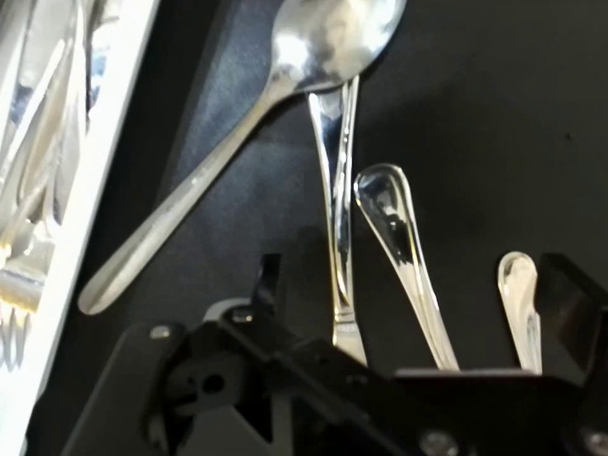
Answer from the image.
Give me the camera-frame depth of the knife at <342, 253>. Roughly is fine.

21 centimeters

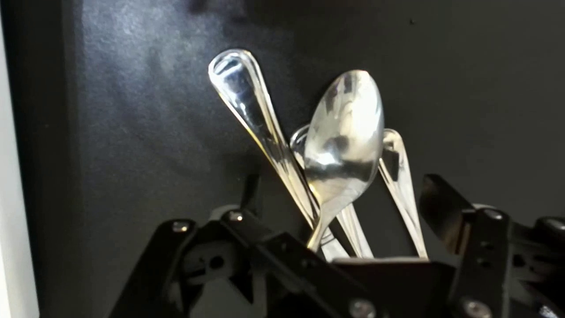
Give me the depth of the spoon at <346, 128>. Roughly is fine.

15 centimeters

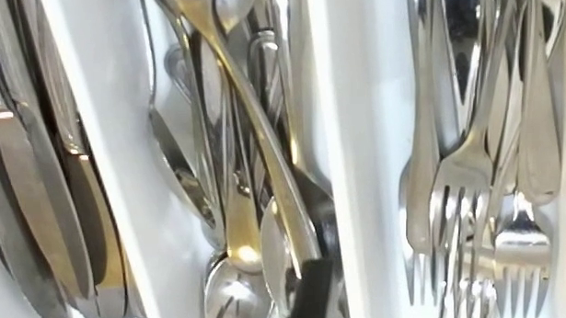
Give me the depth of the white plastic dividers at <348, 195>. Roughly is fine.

25 centimeters

